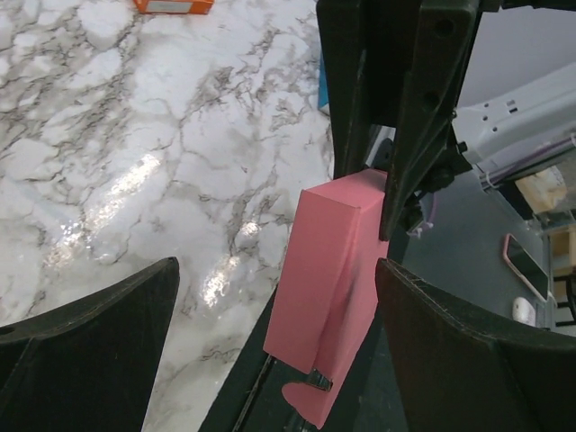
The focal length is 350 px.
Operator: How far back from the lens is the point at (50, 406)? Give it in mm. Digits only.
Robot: 71
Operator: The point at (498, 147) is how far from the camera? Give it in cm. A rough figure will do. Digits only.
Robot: 42
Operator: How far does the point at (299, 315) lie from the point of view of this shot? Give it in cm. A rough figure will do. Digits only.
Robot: 15
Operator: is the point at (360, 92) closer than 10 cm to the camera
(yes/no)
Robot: No
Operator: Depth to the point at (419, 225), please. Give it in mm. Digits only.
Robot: 586
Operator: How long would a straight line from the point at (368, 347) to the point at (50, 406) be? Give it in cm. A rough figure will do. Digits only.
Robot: 42
